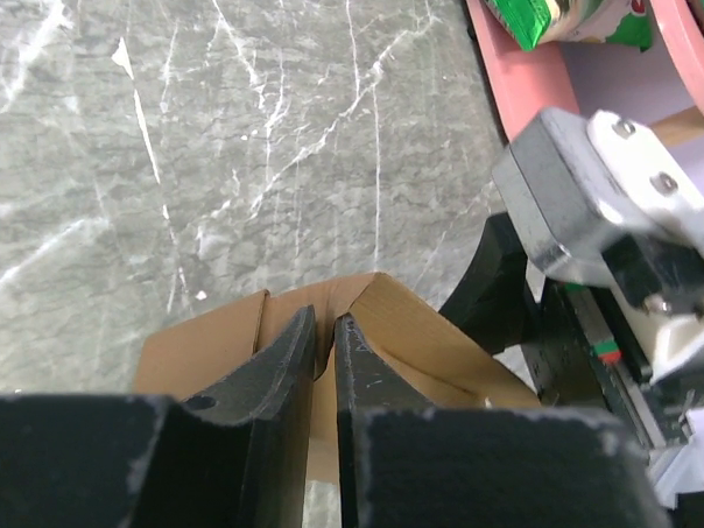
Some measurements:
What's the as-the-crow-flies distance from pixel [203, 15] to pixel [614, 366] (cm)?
34.6 centimeters
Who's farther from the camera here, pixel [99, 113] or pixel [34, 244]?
pixel [99, 113]
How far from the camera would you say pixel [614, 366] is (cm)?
14.1 centimeters
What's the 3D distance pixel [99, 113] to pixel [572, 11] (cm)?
49.5 centimeters
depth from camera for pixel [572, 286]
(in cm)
15.6 centimeters
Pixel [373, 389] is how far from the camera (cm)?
8.3 centimeters
